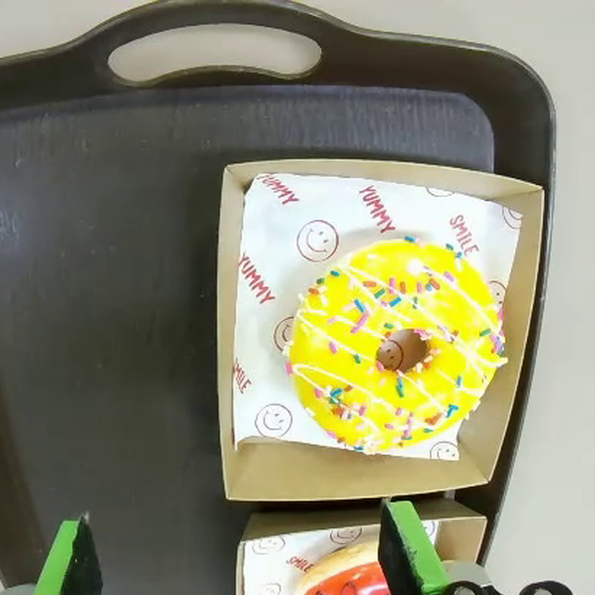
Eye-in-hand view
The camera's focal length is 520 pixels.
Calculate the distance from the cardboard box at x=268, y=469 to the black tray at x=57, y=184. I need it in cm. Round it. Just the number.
17

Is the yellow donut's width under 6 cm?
No.

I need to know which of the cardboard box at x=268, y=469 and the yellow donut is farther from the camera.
cardboard box

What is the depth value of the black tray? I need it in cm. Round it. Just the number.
22

